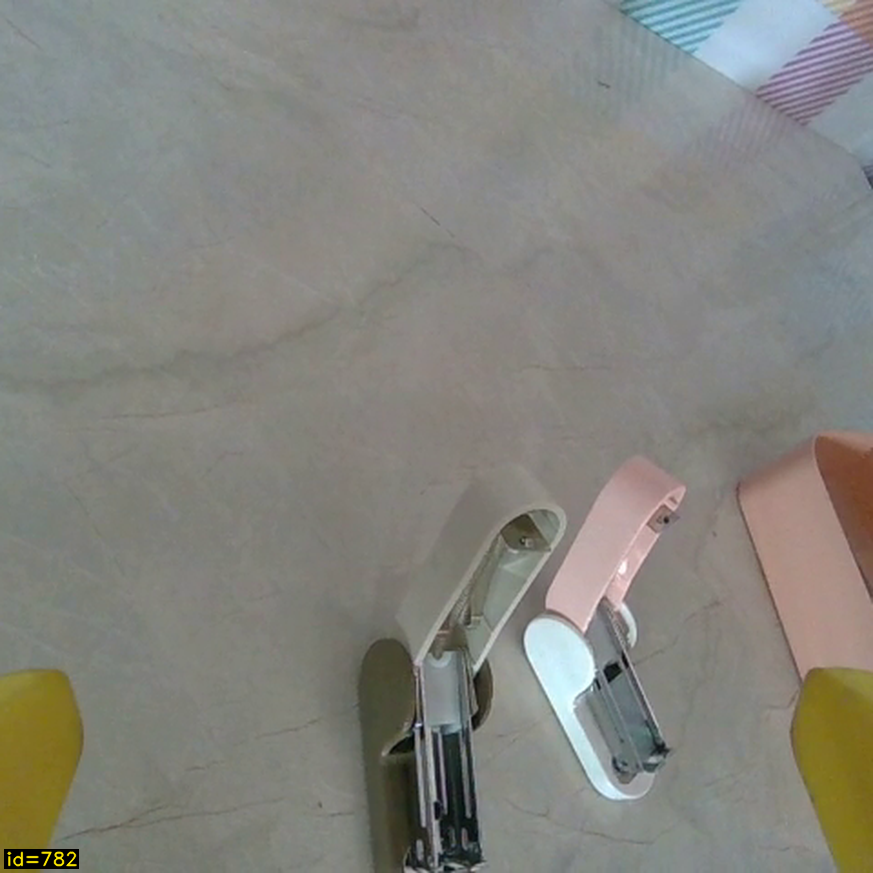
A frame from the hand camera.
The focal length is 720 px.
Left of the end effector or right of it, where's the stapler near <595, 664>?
right
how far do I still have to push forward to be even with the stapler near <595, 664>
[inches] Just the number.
3.7
